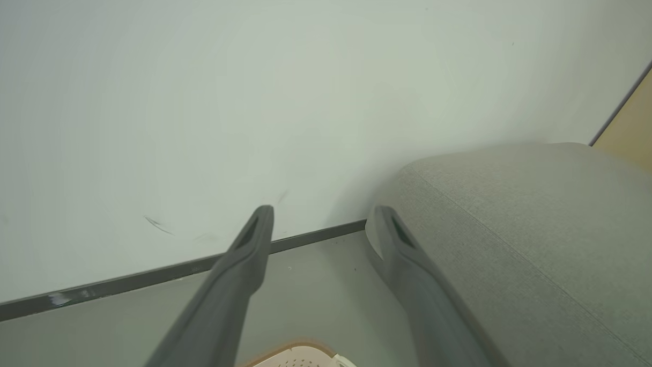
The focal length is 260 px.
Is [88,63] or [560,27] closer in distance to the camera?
[88,63]

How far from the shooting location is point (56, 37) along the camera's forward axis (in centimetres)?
28.3

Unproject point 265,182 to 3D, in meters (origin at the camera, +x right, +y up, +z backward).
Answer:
(-0.129, 0.002, -0.566)

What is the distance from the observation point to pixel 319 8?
0.396 metres

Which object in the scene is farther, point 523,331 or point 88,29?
point 523,331

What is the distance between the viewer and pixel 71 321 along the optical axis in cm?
46.2

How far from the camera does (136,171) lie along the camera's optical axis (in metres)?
0.424

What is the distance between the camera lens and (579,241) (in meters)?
0.398

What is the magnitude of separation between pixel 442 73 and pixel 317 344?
0.606 metres

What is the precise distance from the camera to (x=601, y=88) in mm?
1093

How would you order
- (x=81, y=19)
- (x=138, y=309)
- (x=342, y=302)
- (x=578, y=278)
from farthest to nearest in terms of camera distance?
(x=342, y=302) > (x=138, y=309) > (x=578, y=278) > (x=81, y=19)

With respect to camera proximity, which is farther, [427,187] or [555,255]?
[427,187]

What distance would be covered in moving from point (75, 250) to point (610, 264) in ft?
2.890

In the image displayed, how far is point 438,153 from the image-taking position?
0.790 meters

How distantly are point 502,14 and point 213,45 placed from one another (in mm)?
620

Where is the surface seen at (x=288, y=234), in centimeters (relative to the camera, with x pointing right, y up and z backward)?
(-10.0, -13.8, -71.4)

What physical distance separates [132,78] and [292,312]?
1.715ft

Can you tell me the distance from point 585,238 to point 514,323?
183mm

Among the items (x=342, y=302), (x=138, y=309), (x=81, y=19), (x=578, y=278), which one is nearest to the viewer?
(x=81, y=19)

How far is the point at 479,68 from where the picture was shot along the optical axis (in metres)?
0.634

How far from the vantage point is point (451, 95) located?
2.148 feet

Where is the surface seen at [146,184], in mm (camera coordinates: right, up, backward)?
(-307, -2, -446)

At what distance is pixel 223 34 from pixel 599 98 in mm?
1664
